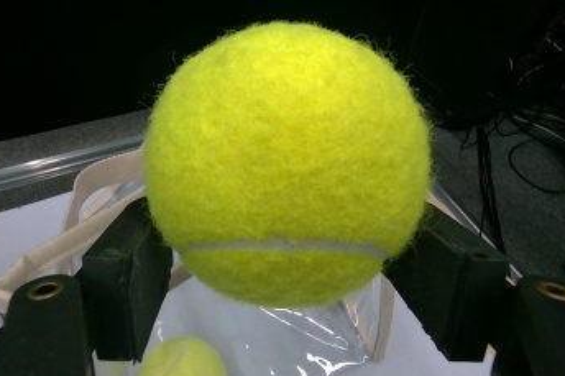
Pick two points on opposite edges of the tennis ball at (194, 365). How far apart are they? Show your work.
True size ~ 6.1 cm
Edge pixels: (140, 365), (224, 365)
Size in the image = 224 - 140 = 84 px
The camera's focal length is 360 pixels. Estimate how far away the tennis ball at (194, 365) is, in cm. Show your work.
Depth = focal length * true size / size in the image = 360 * 6.1 / 84 = 26.1 cm
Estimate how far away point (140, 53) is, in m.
1.088
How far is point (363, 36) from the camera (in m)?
1.305
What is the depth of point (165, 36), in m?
1.086
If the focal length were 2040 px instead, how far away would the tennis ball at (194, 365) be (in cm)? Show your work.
Depth = focal length * true size / size in the image = 2040 * 6.1 / 84 = 148.1 cm
